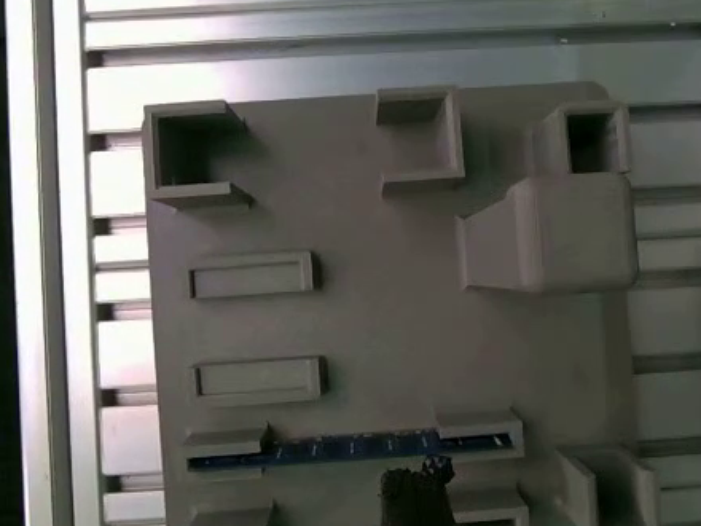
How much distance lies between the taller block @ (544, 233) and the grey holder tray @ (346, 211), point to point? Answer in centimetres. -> ~14.7 centimetres
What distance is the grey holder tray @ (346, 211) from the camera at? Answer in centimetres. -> ~28.8 centimetres
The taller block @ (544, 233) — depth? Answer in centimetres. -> ~15.0 centimetres
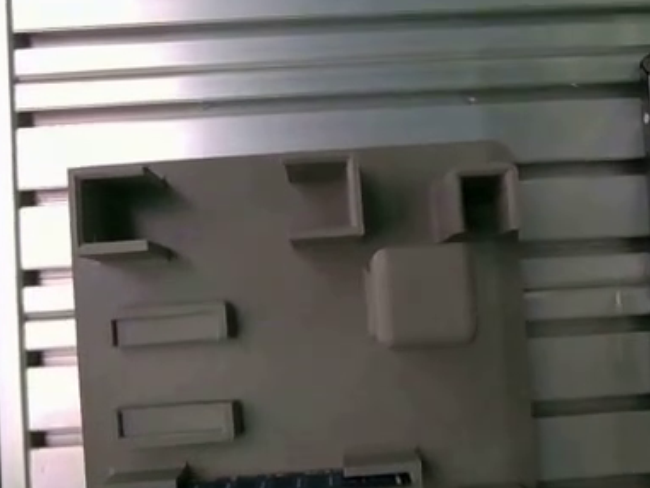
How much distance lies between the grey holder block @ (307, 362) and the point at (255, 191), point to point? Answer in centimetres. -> ~8.6 centimetres
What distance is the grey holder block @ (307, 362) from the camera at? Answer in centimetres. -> ~32.4 centimetres
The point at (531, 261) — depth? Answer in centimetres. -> ~33.6 centimetres
